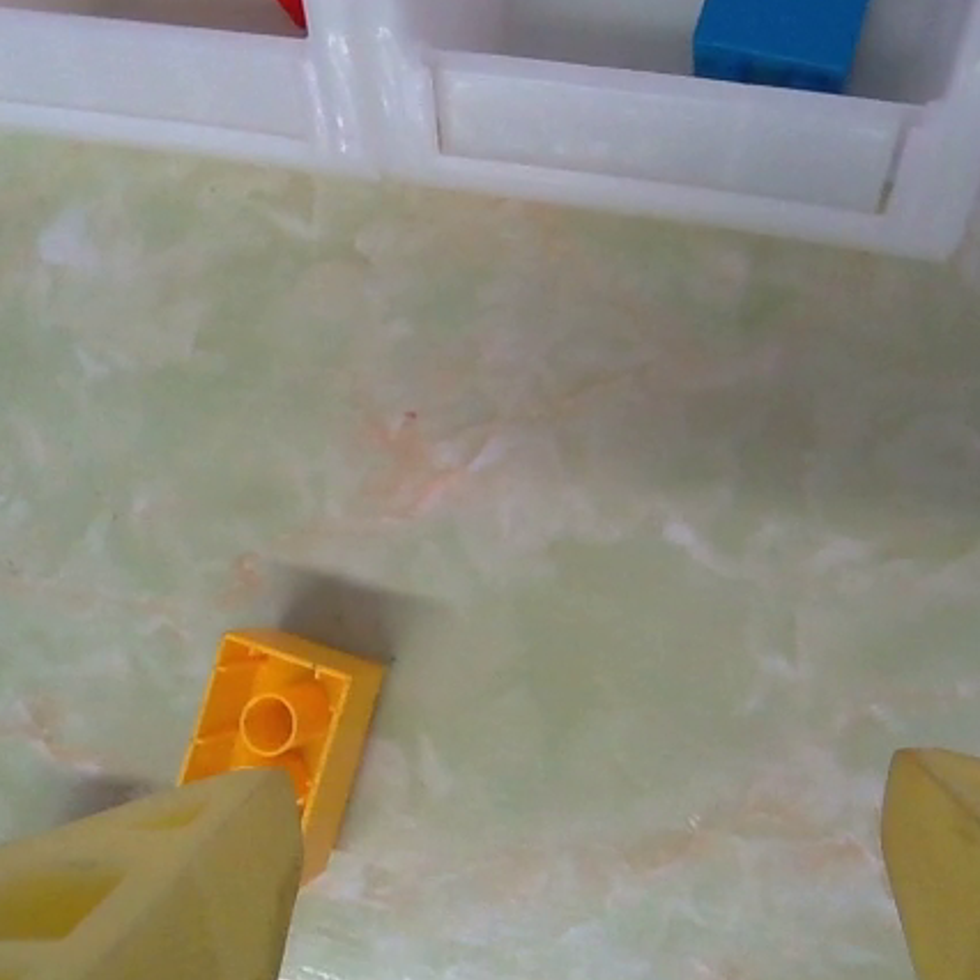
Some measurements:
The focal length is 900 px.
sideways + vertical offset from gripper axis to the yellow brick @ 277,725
66 millimeters left, 63 millimeters down
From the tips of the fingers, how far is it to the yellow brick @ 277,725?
roughly 122 millimeters
